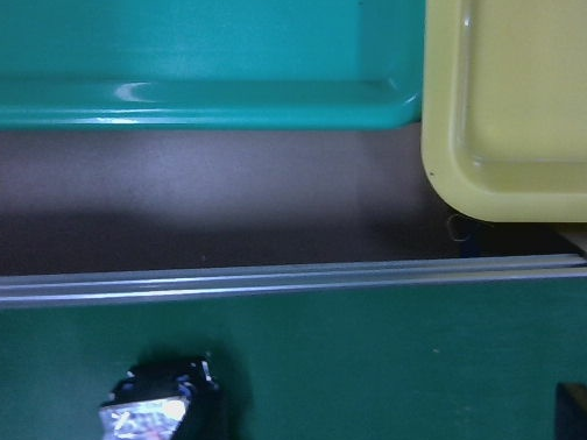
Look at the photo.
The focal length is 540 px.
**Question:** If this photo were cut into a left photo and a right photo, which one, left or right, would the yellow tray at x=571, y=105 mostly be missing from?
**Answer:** left

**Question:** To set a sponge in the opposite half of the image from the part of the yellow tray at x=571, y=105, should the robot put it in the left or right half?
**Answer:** left

